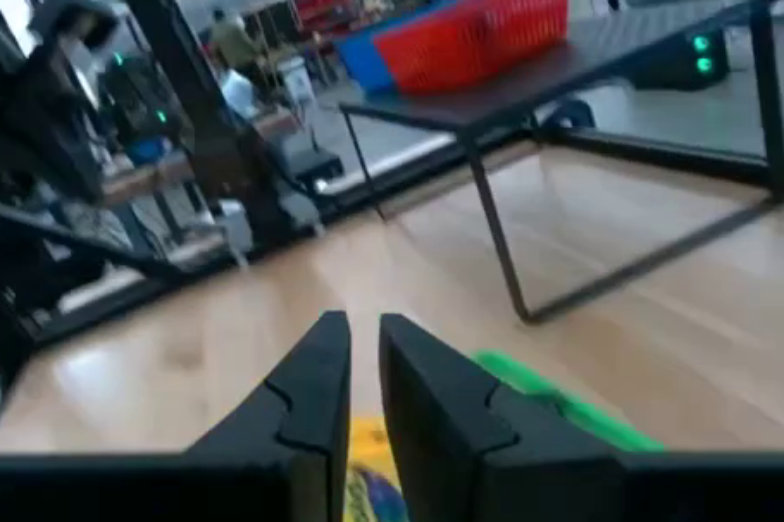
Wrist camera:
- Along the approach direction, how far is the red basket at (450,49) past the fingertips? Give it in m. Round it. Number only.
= 0.37
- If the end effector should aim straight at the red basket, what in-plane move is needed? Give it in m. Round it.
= right 0.09, then up 0.04
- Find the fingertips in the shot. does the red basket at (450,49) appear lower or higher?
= higher
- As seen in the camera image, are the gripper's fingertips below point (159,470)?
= no
